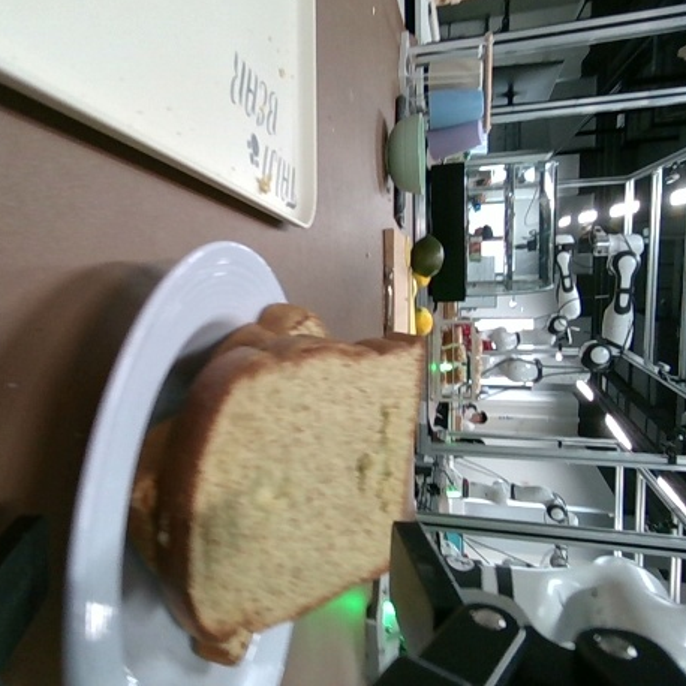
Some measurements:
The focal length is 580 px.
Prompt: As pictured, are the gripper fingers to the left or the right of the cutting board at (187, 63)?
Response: Right.

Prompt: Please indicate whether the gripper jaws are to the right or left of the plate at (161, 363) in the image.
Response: Right.

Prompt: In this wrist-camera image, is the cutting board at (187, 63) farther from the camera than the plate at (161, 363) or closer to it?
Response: Farther.

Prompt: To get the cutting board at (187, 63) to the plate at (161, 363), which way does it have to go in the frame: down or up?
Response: Down.

